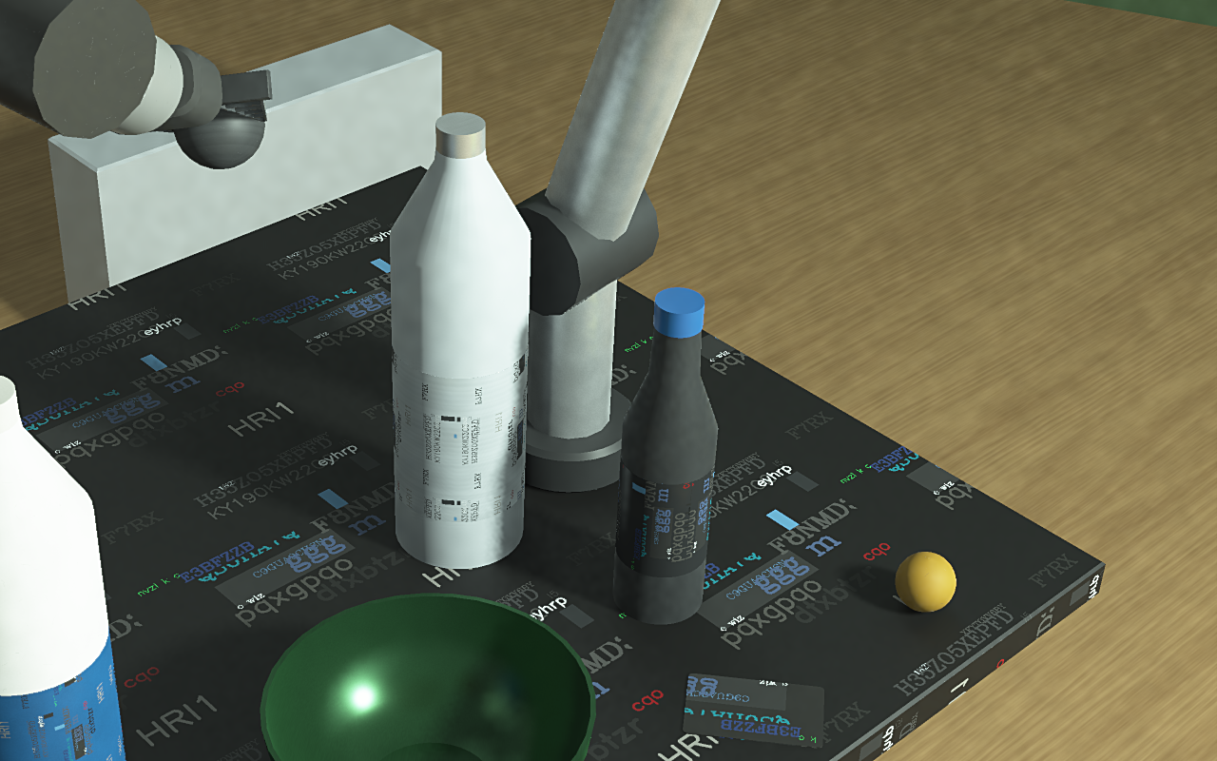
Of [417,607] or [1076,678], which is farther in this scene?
[1076,678]

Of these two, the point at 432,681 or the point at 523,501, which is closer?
the point at 432,681

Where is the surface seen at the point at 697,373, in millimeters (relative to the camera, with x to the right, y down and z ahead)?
(54, -4, 1228)

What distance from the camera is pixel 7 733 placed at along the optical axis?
3.375ft

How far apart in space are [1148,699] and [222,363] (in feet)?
4.423

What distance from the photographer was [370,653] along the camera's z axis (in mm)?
1216

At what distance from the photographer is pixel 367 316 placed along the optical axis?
160.3 cm

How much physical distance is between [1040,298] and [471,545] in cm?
199.7

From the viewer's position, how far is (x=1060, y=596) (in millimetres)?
1358

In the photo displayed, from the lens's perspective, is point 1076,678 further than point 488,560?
Yes

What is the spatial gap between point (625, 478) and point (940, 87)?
2.652 m

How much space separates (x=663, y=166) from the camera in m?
3.470

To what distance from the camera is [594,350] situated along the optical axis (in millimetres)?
1384

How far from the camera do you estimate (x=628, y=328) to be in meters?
1.605

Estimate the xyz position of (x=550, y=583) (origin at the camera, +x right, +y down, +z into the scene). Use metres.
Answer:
(-0.039, 0.136, 1.343)

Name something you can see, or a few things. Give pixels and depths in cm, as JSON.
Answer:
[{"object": "bottle", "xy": [666, 473], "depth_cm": 124.4}]

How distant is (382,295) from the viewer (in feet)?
5.348

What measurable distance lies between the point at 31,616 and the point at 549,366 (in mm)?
484
